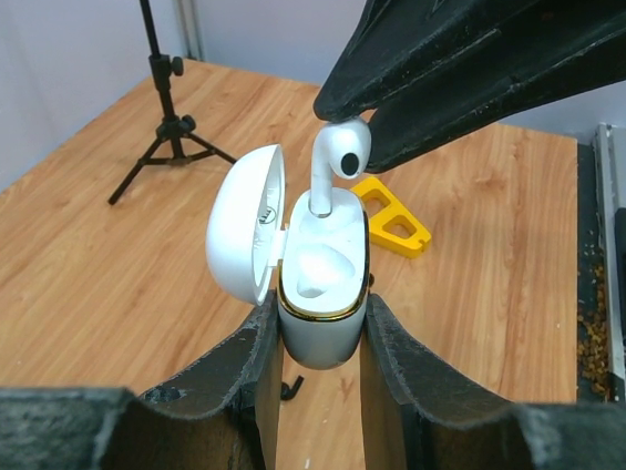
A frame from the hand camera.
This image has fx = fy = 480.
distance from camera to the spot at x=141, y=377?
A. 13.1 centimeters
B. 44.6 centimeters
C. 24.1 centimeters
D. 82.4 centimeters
B
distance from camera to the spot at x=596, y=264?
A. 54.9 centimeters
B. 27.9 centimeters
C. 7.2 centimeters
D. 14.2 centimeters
A
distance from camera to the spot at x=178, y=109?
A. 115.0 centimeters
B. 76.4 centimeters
B
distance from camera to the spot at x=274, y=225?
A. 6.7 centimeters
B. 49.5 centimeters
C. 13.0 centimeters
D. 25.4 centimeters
C
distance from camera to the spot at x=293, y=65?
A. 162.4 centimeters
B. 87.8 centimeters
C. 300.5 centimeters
B
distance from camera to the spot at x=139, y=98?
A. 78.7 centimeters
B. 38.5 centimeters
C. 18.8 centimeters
A
